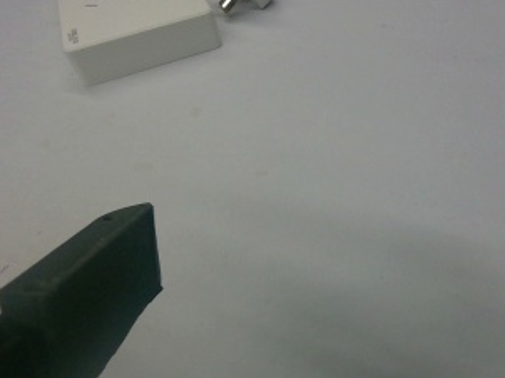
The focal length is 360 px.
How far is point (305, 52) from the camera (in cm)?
22.8
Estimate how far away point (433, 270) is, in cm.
14.1
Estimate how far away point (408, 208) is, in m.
0.16
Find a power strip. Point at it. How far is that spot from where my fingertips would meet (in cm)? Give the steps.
Where the fingertips would meet: pixel (327, 213), depth: about 11.2 cm
Power strip: pixel (132, 30), depth: about 20.8 cm
Ahead = object depth - fingertip depth = 20.8 - 11.2 = 9.6 cm
Right of the fingertips: about -10.4 cm
Down from the fingertips: about -9.9 cm
Straight-line distance = sqrt(ahead^2 + right^2 + down^2) = sqrt(9.6^2 + (-10.4)^2 + (-9.9)^2) = 17.3 cm
